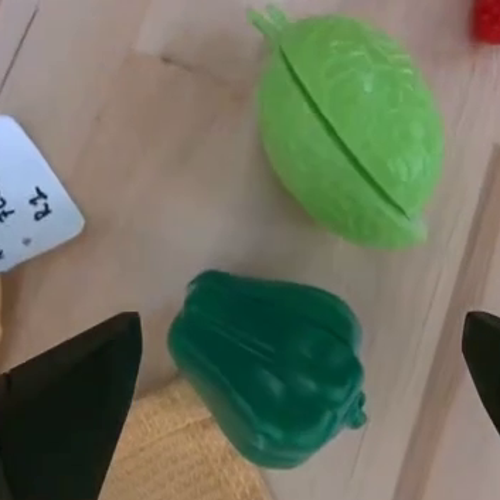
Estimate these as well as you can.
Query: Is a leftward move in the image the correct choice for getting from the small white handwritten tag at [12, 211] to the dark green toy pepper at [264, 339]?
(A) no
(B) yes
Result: A
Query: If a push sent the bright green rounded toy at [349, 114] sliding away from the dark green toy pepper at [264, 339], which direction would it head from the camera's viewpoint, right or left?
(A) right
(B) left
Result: A
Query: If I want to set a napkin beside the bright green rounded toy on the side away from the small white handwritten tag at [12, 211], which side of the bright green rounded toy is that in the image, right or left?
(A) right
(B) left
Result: A
